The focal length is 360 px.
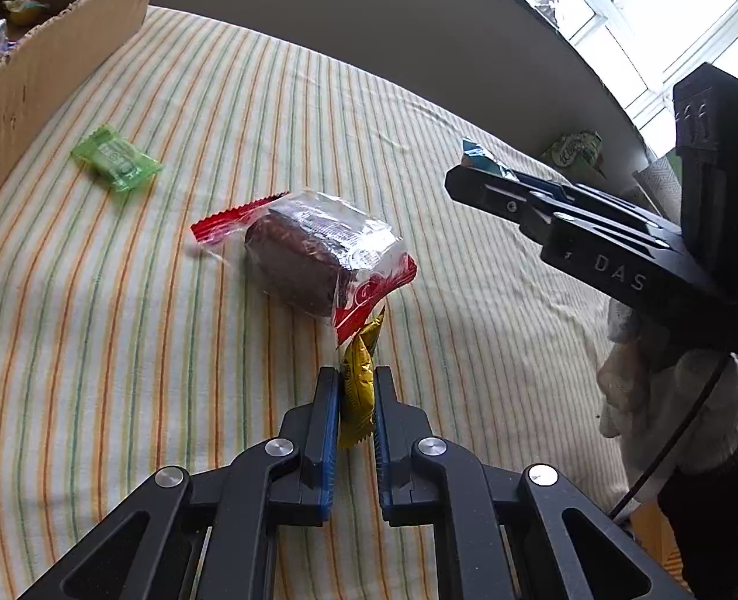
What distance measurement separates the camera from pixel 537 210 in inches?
5.06

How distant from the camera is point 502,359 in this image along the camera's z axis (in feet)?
0.637

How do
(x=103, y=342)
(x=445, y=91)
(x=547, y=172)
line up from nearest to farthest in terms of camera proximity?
(x=103, y=342), (x=547, y=172), (x=445, y=91)

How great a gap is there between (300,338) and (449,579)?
10.3cm

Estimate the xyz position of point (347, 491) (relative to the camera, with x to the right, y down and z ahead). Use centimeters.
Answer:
(-0.7, 6.9, 11.6)

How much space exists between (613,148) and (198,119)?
115.4cm

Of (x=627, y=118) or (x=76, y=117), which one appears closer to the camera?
(x=76, y=117)

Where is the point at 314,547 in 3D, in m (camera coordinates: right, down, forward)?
(-0.017, 0.084, 0.099)

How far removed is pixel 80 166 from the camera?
4.34 inches

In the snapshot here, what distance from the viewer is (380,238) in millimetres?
127

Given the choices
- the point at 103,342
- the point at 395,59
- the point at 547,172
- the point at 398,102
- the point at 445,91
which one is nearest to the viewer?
the point at 103,342

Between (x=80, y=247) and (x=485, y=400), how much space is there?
19.3 centimetres

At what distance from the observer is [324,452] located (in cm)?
7.2

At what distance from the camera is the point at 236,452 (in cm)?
10.3

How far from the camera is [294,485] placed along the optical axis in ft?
0.221

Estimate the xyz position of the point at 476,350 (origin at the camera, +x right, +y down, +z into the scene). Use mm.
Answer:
(57, 27, 185)

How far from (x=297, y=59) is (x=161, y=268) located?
218 mm

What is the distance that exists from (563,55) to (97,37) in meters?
0.875

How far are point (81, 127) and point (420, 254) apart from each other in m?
0.195

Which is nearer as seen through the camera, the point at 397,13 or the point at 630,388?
the point at 630,388

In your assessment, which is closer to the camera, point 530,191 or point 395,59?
point 530,191

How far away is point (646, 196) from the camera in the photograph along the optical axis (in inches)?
38.74

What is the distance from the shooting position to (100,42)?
114 millimetres
